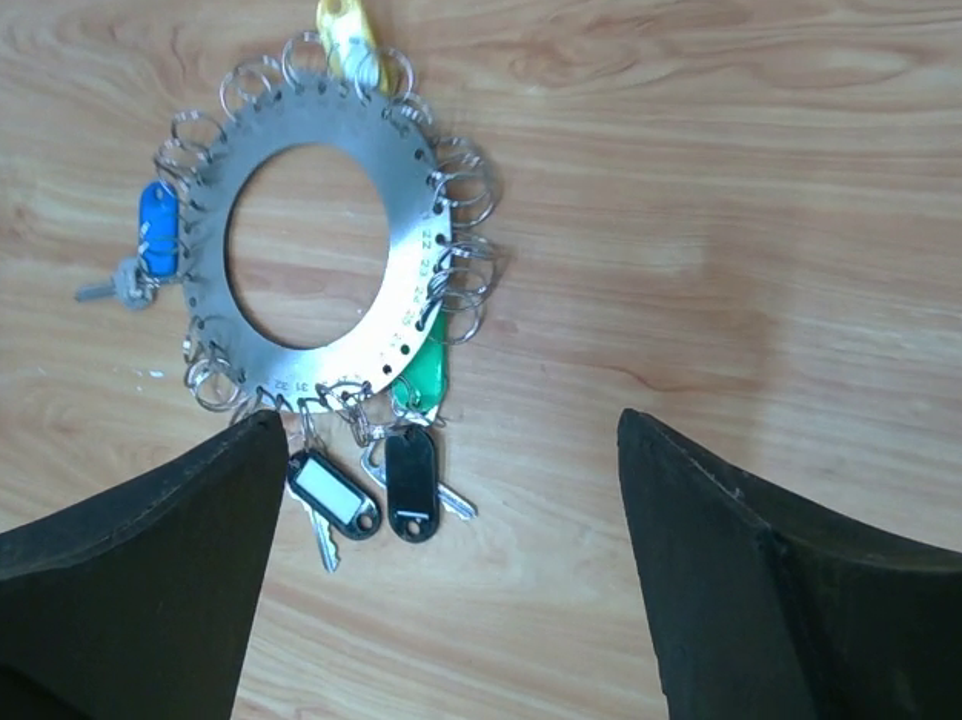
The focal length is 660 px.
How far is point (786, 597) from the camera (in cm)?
5.8
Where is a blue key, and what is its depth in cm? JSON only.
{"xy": [159, 204], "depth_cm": 30.9}
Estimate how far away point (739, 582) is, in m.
0.067
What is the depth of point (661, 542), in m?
0.092
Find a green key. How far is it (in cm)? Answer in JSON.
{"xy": [420, 383], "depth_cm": 26.1}
